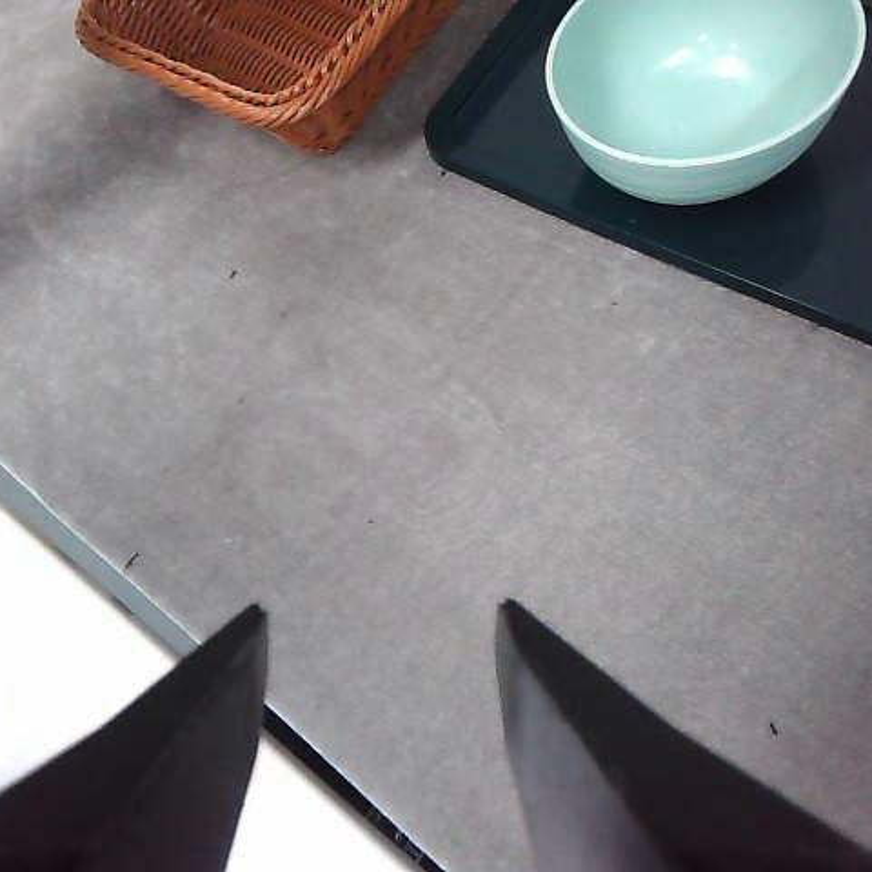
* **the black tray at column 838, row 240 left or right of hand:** right
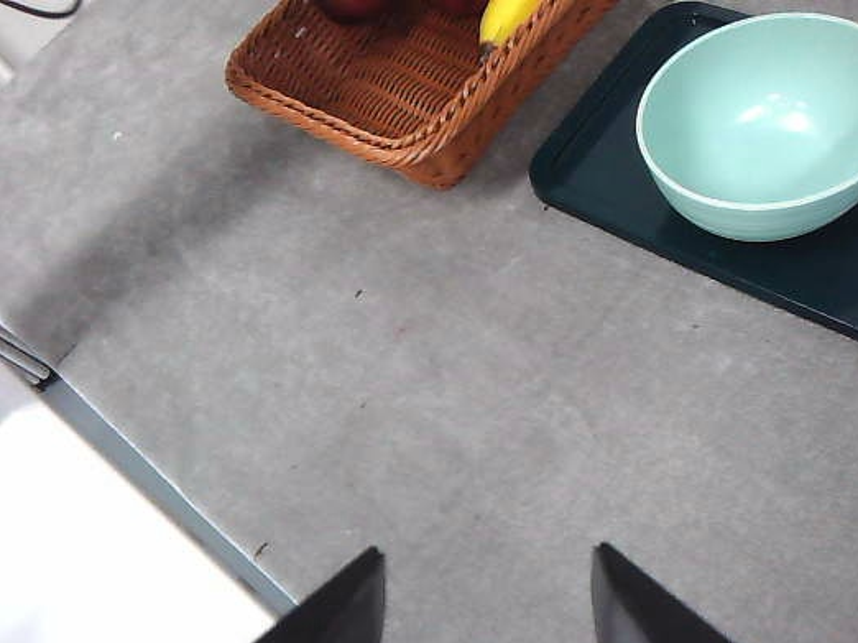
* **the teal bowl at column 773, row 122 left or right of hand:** right
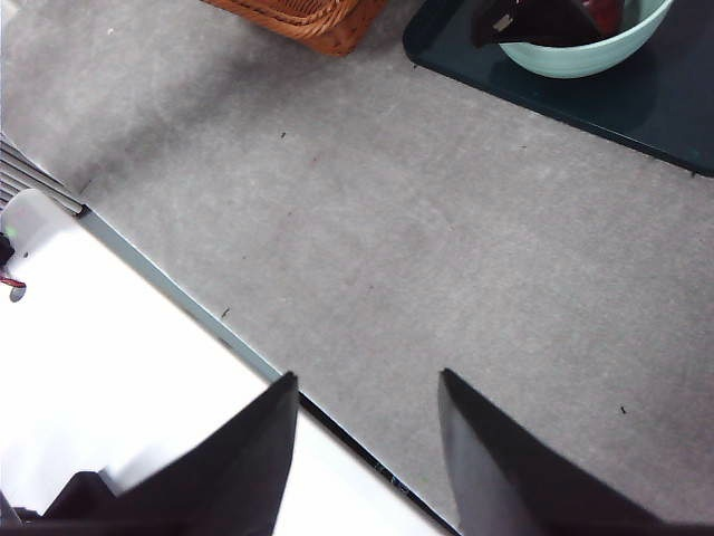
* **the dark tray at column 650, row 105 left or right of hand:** right
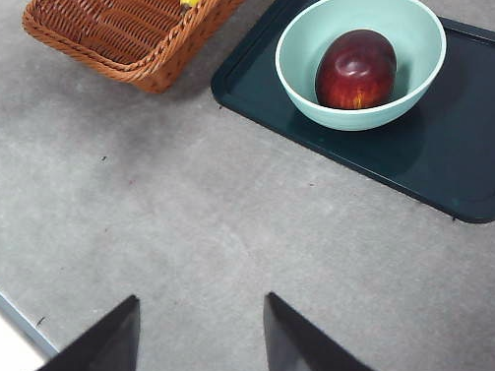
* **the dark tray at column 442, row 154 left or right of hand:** right
